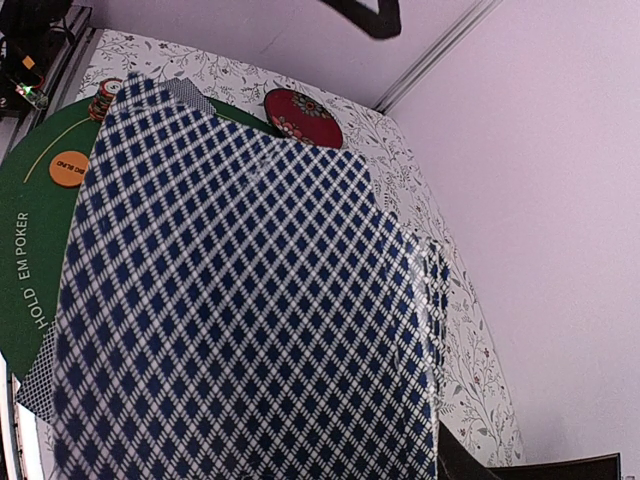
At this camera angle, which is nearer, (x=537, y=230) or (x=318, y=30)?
(x=537, y=230)

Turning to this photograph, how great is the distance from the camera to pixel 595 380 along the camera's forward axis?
0.417 m

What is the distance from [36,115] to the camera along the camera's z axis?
0.290 m

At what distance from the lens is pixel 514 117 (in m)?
0.580

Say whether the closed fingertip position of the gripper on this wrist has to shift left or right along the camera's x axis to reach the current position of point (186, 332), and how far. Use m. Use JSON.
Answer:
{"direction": "left", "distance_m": 0.022}

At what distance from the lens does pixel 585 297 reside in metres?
0.457

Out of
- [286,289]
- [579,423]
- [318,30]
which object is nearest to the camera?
[286,289]

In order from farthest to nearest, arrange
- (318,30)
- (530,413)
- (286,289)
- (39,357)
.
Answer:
(318,30) → (530,413) → (39,357) → (286,289)

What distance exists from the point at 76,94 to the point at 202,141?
440mm

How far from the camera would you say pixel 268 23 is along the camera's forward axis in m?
0.578

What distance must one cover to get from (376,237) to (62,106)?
17.63 inches

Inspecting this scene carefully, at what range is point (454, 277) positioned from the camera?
614mm

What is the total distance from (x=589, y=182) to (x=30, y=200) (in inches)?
31.06

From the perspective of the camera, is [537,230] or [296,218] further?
[537,230]

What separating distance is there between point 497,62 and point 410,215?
40.0cm

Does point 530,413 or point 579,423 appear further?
point 530,413

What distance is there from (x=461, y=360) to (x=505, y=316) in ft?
0.491

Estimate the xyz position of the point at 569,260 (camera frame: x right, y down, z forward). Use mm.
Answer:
(434, 39, 487)

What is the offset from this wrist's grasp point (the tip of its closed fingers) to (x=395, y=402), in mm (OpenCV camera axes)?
(12, -22, -37)

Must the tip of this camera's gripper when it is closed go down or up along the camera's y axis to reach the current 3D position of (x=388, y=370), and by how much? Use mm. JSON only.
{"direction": "up", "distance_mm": 28}

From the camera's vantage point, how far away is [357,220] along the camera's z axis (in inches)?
2.84

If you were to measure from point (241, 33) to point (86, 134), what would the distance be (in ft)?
1.328

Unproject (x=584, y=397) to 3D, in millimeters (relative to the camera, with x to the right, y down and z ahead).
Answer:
(459, 278, 425)

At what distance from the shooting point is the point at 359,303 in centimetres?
6.4

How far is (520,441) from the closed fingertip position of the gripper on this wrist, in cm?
64.4

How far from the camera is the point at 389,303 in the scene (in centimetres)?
6.5

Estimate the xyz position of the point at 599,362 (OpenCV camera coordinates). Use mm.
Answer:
(472, 212, 417)
